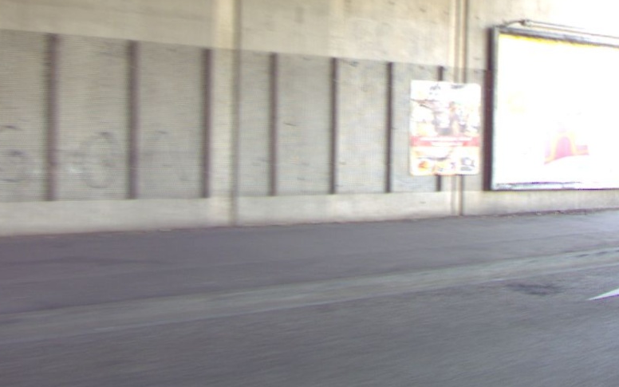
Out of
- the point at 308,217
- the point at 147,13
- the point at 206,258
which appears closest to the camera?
the point at 206,258

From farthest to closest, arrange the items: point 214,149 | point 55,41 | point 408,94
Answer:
1. point 408,94
2. point 214,149
3. point 55,41

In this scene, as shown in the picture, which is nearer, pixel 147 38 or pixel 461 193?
pixel 147 38

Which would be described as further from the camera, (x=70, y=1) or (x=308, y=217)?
(x=308, y=217)

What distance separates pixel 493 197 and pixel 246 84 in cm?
509

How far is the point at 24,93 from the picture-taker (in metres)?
9.53

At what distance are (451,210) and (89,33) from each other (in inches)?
258

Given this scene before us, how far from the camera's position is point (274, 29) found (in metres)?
11.3

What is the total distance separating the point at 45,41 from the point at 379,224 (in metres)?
5.20

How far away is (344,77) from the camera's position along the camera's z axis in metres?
12.0

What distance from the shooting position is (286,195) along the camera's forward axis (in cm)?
1159

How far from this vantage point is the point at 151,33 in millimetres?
10348

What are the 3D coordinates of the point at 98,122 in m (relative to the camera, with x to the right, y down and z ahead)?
(-2.71, -0.88, 10.07)

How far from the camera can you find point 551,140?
1429 cm

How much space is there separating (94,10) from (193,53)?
1.44m

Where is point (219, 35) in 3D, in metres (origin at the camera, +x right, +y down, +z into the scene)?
(-1.25, -2.13, 10.95)

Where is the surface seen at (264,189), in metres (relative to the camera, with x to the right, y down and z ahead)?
(-0.65, -0.07, 11.41)

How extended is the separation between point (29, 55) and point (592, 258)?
292 inches

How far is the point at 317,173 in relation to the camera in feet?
39.0

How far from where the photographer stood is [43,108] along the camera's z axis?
31.7 feet

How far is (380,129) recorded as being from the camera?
12438 millimetres

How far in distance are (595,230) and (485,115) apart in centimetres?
292

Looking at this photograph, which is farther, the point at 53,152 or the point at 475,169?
the point at 475,169
